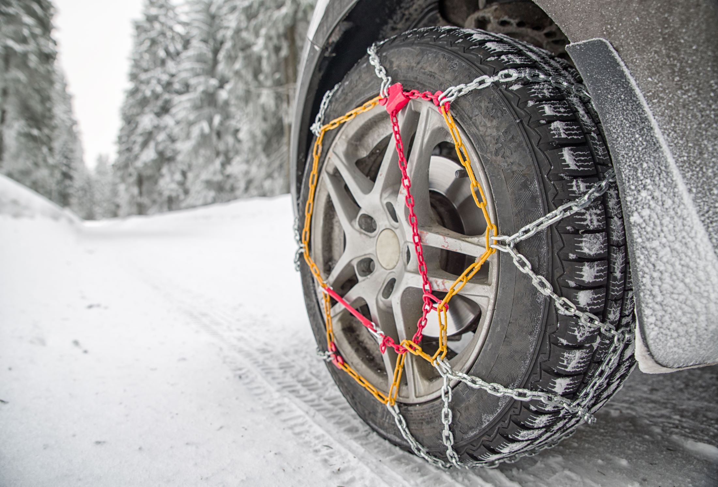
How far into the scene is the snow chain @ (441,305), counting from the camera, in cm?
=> 78.5 cm
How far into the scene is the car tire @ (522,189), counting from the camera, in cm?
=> 68.5 cm
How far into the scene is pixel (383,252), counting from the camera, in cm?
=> 93.0 cm
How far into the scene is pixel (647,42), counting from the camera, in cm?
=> 55.5 cm
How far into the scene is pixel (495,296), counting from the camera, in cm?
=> 72.2 cm
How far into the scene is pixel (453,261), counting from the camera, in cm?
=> 93.1 cm
